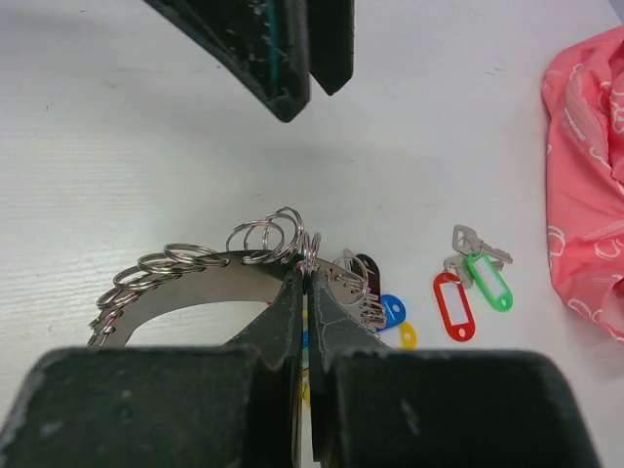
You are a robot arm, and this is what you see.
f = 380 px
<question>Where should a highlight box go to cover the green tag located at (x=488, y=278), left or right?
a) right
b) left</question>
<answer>a</answer>
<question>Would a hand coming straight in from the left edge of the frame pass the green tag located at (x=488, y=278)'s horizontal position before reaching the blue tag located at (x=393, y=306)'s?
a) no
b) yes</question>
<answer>a</answer>
